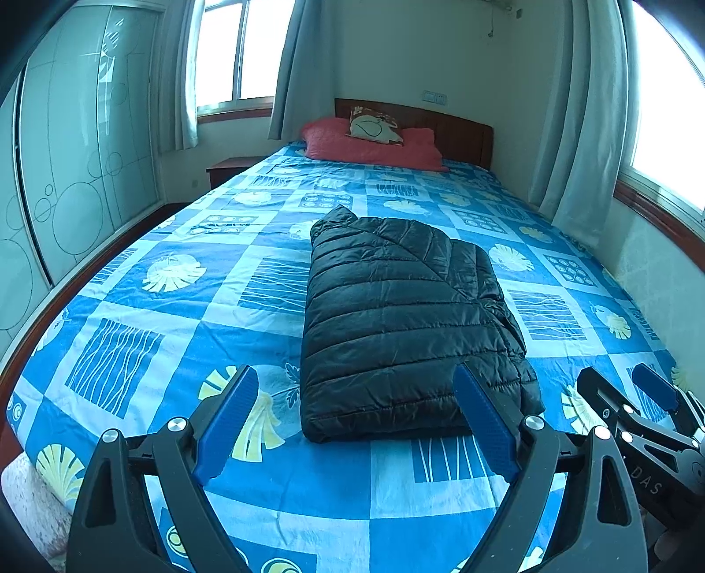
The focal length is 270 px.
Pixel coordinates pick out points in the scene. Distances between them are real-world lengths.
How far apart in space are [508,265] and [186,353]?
68.9 cm

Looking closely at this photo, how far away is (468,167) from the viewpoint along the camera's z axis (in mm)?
1597

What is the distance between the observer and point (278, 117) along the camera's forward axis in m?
1.526

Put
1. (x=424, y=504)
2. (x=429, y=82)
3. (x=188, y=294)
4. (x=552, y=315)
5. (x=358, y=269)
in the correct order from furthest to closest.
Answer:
(x=429, y=82) > (x=552, y=315) > (x=188, y=294) > (x=358, y=269) > (x=424, y=504)

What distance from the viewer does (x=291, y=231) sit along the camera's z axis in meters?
0.604

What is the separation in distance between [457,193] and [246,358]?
3.548 ft

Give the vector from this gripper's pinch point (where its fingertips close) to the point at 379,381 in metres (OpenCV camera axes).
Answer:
(0.021, 0.040, 0.094)

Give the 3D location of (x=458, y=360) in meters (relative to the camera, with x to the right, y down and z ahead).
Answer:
(0.095, 0.060, 0.231)

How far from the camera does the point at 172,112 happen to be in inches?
56.63

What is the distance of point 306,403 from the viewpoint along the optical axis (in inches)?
9.30

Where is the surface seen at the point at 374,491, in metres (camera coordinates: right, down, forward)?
(0.019, 0.186, 0.206)

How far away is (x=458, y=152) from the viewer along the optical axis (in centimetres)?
164.8

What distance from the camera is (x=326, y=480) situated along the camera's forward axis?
8.40 inches

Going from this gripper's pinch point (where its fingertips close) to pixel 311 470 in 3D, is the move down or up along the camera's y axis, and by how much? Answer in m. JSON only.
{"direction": "down", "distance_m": 0.136}

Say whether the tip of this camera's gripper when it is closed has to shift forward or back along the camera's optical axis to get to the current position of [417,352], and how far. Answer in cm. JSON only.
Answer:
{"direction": "forward", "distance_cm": 10.8}

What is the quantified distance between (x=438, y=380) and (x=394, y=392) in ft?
0.132

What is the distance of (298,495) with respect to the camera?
0.196m

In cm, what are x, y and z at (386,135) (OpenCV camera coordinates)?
(18.2, -93.6, 138.2)

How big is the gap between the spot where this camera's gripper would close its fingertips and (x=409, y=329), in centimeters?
13.9

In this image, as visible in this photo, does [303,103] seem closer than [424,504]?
No

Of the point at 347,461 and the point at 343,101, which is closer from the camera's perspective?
the point at 347,461

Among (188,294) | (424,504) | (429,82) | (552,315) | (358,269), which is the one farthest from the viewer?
(429,82)

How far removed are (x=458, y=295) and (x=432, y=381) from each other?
13.0 centimetres

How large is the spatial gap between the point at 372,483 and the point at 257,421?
136mm

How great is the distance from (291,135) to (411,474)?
1965 millimetres

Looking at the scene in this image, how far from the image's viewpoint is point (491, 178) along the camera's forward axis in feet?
4.923

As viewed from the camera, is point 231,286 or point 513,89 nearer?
point 231,286
